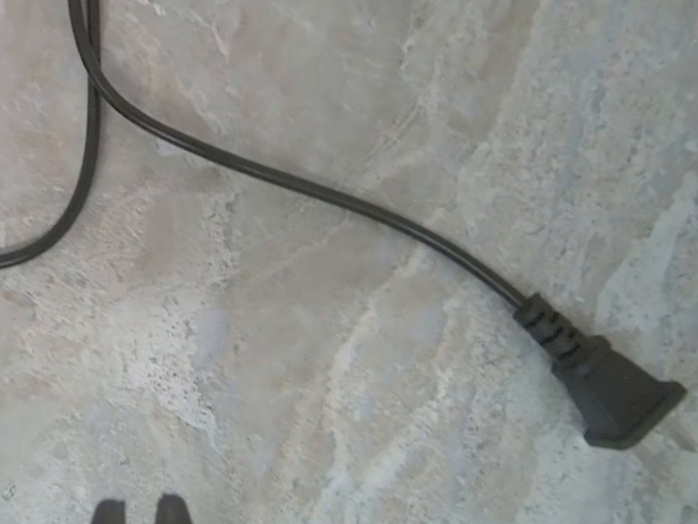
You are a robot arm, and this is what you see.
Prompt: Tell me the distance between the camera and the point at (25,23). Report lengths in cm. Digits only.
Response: 18.0

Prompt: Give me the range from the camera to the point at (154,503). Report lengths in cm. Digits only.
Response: 18.7

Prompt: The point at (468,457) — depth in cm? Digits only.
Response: 22.6

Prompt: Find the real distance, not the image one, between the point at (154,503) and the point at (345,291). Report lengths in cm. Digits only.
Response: 9.2

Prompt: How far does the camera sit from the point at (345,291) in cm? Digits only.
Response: 21.5

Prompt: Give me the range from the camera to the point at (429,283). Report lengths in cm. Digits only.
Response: 22.6

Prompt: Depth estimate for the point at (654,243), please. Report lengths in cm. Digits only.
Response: 25.6

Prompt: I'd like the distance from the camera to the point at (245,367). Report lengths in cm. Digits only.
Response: 20.1

